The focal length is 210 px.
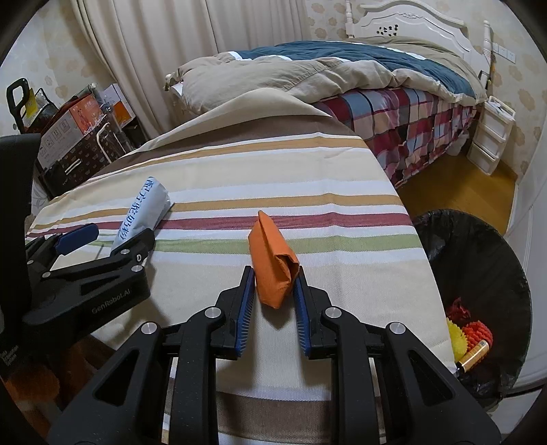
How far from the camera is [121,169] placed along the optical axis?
270 millimetres

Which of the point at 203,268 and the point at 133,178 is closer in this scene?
the point at 203,268

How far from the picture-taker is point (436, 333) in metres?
0.083

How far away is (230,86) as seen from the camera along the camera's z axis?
0.332 meters

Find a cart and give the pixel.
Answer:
(75, 137)

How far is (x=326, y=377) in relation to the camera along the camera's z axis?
0.084 meters

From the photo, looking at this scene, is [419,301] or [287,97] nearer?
[419,301]

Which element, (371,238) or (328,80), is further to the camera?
(328,80)

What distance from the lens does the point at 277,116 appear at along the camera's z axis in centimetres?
24.1

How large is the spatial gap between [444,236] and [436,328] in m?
0.194

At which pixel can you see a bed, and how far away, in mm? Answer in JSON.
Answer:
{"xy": [359, 75], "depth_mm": 329}

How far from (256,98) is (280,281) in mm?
221

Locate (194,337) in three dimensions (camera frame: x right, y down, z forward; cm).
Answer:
(-2.7, 4.0, 6.1)

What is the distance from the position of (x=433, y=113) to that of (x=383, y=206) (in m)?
0.741

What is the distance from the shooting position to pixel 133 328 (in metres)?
0.113

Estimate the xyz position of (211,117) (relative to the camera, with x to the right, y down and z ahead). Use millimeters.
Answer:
(-82, -133, 243)

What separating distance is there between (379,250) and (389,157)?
20.01 inches

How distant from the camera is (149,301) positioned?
0.126 meters

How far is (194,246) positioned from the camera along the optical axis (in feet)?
0.500

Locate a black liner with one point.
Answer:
(479,260)
